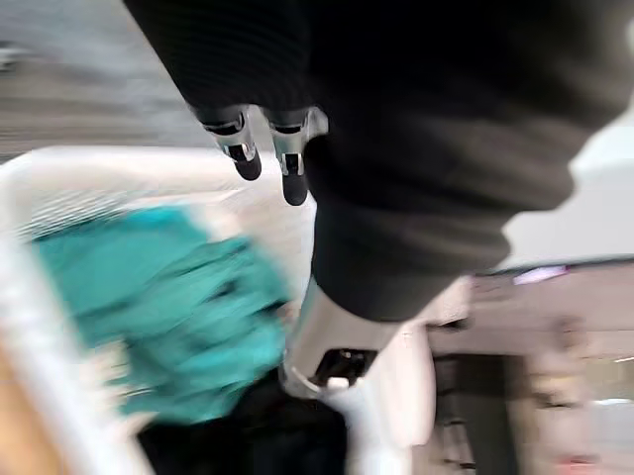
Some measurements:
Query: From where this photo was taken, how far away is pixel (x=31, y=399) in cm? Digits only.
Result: 18.7
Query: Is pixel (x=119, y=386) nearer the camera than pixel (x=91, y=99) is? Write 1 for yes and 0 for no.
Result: 1
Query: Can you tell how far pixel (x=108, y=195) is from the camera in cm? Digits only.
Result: 20.7
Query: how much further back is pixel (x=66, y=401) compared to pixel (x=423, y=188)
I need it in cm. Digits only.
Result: 14.8
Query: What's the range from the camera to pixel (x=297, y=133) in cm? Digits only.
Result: 13.9
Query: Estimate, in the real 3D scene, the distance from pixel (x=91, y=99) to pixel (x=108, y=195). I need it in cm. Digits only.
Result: 50.9
